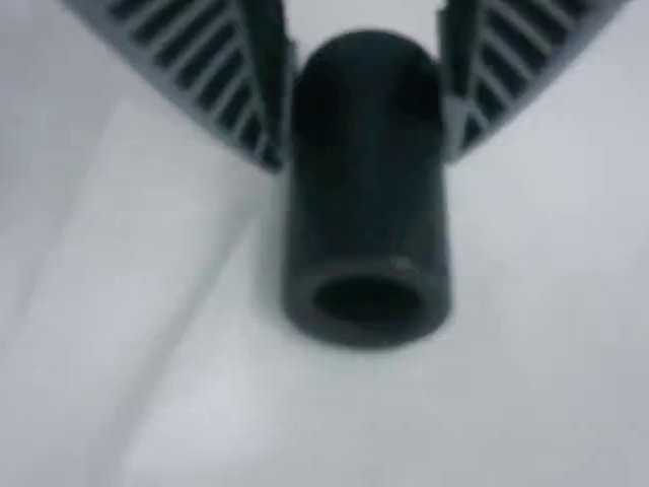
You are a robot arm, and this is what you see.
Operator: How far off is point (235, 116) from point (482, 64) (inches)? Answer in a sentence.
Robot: The real-world distance between point (482, 64) and point (235, 116) is approximately 1.9 in.
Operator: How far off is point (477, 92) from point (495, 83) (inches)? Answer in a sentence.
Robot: The real-world distance between point (495, 83) and point (477, 92) is approximately 0.2 in.
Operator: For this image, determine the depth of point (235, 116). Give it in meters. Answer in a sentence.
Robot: Looking through the camera, point (235, 116) is about 0.092 m away.
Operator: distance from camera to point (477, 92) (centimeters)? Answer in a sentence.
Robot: The camera sees point (477, 92) at a depth of 8.7 cm.
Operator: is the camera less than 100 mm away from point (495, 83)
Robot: yes
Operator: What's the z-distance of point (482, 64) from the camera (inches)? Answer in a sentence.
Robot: Point (482, 64) appears at a camera distance of 3.1 in.
